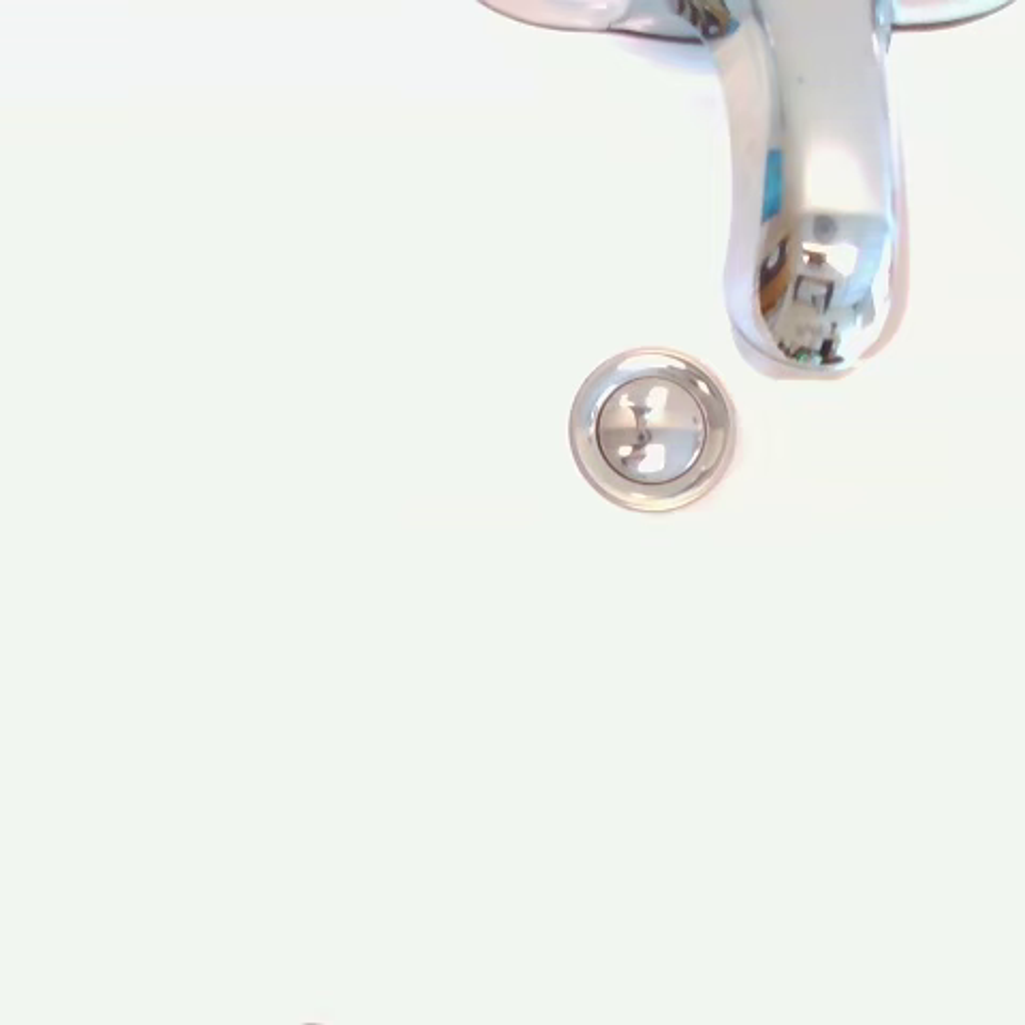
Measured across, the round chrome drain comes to 0.058 meters.
